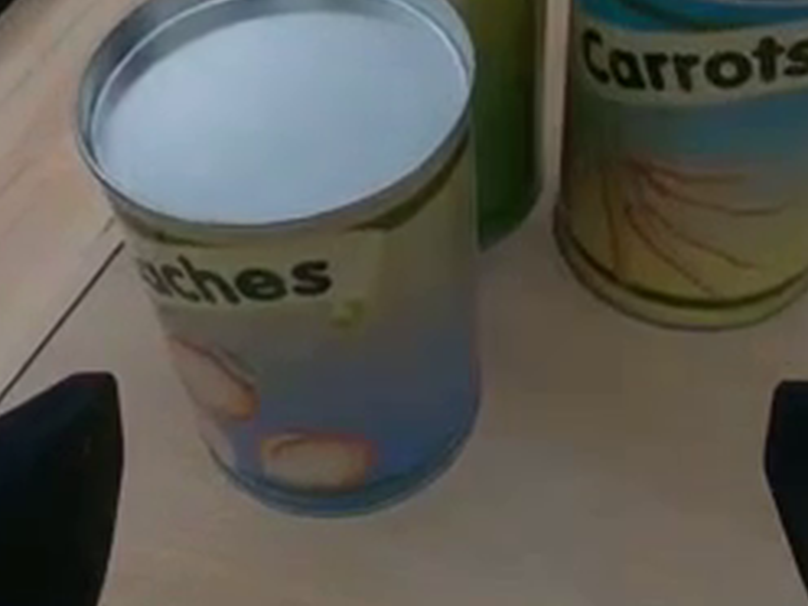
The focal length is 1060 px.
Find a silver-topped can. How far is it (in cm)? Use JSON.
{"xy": [275, 96], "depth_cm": 17.8}
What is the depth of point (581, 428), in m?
0.244
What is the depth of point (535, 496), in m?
0.234
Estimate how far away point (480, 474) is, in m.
0.239
